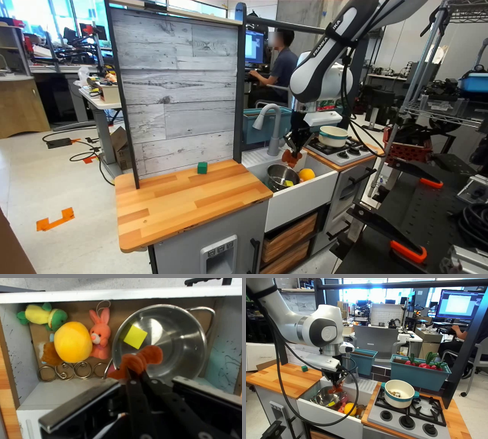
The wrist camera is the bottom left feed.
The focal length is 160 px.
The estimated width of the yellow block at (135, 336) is three centimetres.
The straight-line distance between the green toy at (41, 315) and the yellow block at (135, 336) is fifteen centimetres.
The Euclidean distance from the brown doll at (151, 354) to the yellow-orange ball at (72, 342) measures twelve centimetres.
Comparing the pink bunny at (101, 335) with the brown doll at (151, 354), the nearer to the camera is the brown doll.
